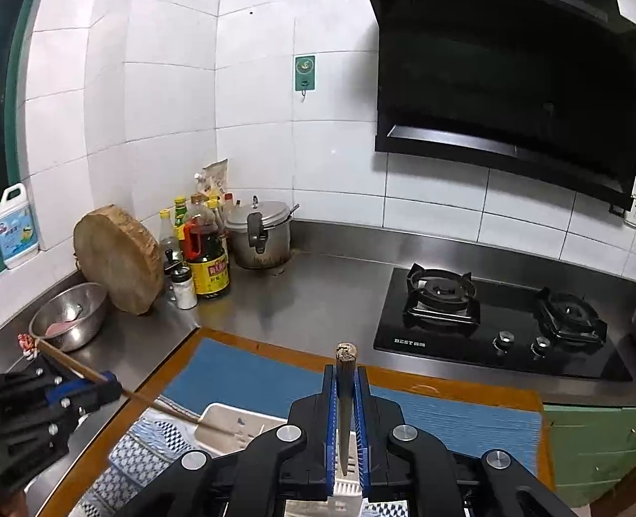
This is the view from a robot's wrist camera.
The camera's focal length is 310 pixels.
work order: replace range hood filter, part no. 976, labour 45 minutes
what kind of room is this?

it's a kitchen with white tiled walls and a metal counter.

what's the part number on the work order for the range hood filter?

the part number is 976.

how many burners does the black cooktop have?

two burners

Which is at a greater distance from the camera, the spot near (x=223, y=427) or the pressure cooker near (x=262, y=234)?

Probably the pressure cooker.

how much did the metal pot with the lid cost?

can't tell from the photo

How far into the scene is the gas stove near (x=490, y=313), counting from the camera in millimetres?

Approximately 746 mm.

